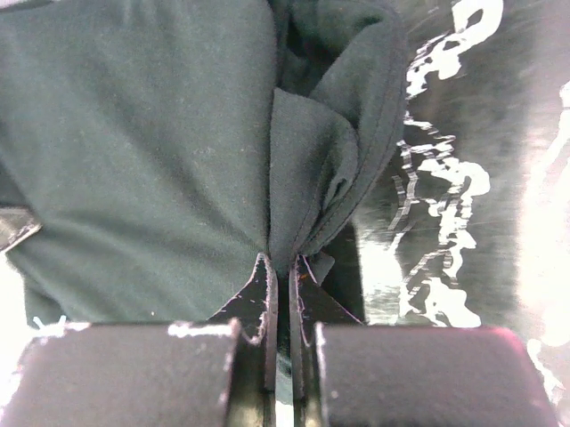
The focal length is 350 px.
> Point [260, 330] — depth? Measure in meters. Round it.
0.08 m
> distance point [444, 38] and point [413, 147]
Measure in meters. Round it.
0.05 m
> What is the depth value of point [413, 147]? Measure in meters. Round it.
0.17 m
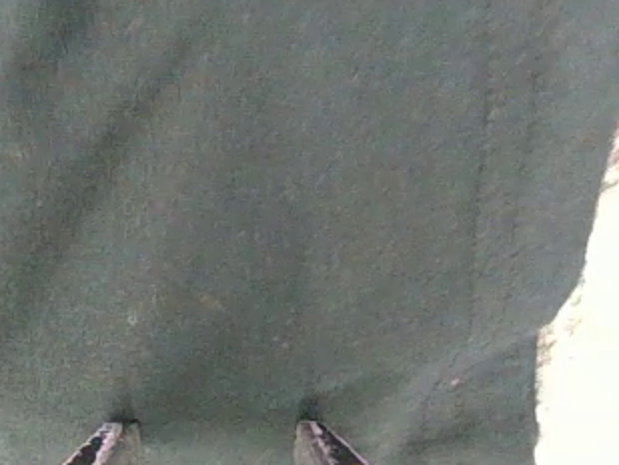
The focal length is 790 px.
> Point [535, 169] — depth? Measure in meters. Round it.
0.14 m
> distance point [417, 57] and point [409, 341]
Measure in meters. Round it.
0.05 m
> What is the depth value of point [215, 129]? Measure in meters. Round it.
0.13 m
